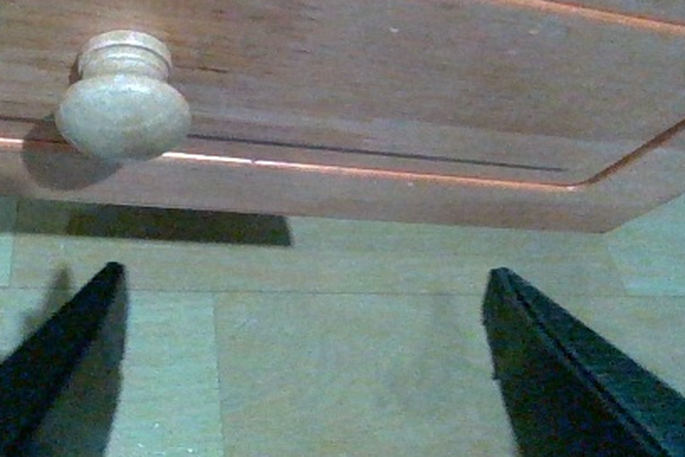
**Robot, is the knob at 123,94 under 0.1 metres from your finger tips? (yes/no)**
yes

